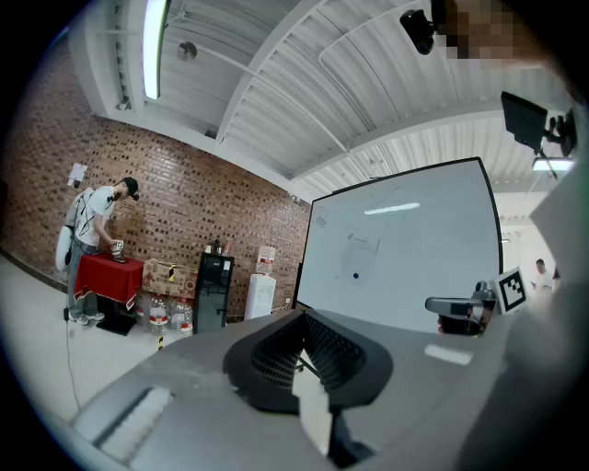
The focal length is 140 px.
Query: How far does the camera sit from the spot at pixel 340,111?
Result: about 116.8 cm
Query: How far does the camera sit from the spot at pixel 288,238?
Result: about 243.6 cm
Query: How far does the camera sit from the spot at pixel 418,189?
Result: about 54.3 cm
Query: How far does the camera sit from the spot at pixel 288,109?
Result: about 125.3 cm
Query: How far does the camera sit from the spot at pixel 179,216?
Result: about 138.3 cm
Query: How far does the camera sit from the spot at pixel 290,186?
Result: about 246.3 cm
